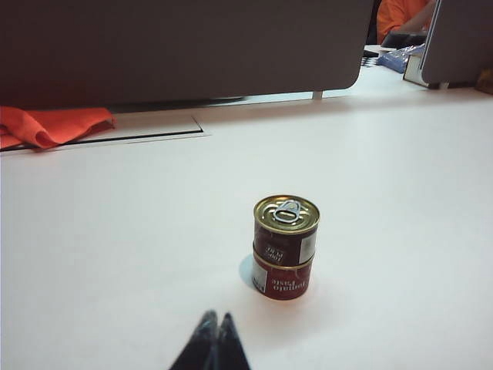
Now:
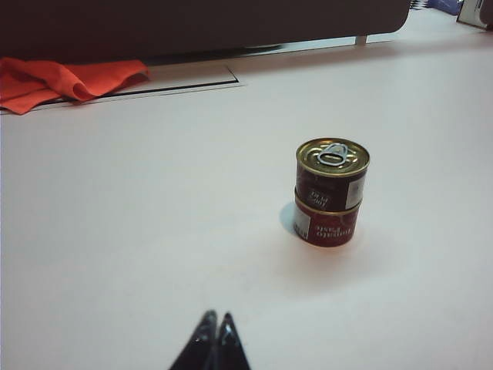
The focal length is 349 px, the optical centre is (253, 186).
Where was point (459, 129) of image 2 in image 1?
[404, 181]
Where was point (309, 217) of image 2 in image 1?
[266, 271]
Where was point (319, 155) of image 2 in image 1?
[274, 211]
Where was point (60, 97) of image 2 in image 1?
[22, 144]
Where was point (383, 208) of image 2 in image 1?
[336, 259]
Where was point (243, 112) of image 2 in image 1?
[206, 163]
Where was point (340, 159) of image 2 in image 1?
[294, 216]
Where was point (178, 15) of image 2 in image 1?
[145, 67]
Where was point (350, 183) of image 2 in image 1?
[303, 240]
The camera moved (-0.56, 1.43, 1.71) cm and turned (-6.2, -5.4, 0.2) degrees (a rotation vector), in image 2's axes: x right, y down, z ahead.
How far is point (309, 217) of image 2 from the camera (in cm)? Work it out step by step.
Same point in image 1: (266, 271)
Lens distortion: small
Corrected for the turn = (266, 271) rotated by (6.2, 5.4, -0.2) degrees = (299, 232)
Disparity in y = 232 - 217 = 15 px
Pixels from centre = 232 - 186 = 46 px
Depth = (focal length * move down - pixels from centre * move ahead) / disparity = (349 * 1.43 - 46 * 1.71) / 15 = (499.07 - 78.66) / 15 = 420.41 / 15 = 28.0 cm
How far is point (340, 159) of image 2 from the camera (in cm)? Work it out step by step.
Same point in image 1: (294, 216)
Lens distortion: small
Corrected for the turn = (294, 216) rotated by (6.2, 5.4, -0.2) degrees = (328, 178)
Disparity in y = 178 - 159 = 19 px
Pixels from centre = 178 - 186 = -8 px
Depth = (focal length * move down - pixels from centre * move ahead) / disparity = (349 * 1.43 - (-8) * 1.71) / 19 = (499.07 - (-13.68)) / 19 = 512.75 / 19 = 27.0 cm
